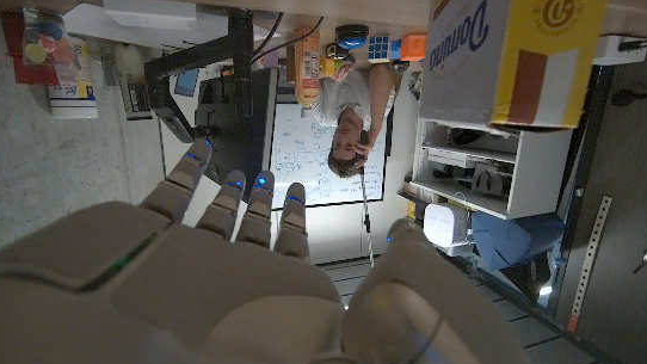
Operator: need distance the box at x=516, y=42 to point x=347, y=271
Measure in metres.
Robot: 2.44m
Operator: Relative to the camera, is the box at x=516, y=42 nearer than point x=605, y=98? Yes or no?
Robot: yes
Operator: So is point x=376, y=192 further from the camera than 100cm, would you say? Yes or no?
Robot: yes
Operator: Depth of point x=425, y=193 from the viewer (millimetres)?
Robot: 2354mm
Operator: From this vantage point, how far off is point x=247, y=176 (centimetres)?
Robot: 75cm
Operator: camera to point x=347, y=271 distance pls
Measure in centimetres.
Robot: 243cm
